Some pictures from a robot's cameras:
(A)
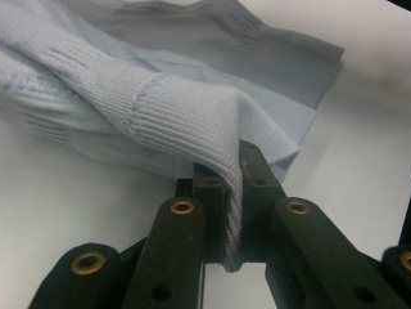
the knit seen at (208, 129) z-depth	9.1 cm
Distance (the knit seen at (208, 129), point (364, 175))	16.3 cm
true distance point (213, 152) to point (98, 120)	5.5 cm
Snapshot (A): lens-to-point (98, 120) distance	11.5 cm
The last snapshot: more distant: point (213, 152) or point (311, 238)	Point (213, 152)
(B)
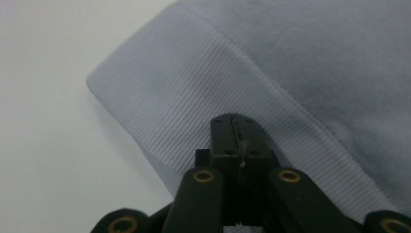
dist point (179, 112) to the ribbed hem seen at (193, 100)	0.7 cm
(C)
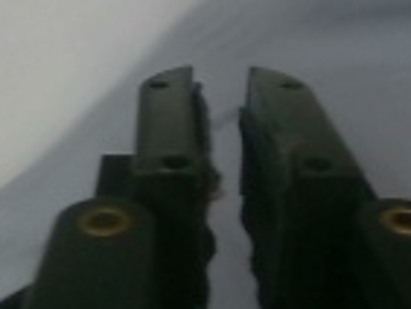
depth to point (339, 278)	7.7 cm
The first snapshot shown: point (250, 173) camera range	9.1 cm
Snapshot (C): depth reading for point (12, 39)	21.2 cm
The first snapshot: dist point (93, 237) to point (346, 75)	25.1 cm
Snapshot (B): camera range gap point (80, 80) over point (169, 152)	5.2 cm
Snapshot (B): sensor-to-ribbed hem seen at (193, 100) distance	10.3 cm
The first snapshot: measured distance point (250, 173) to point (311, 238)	3.2 cm
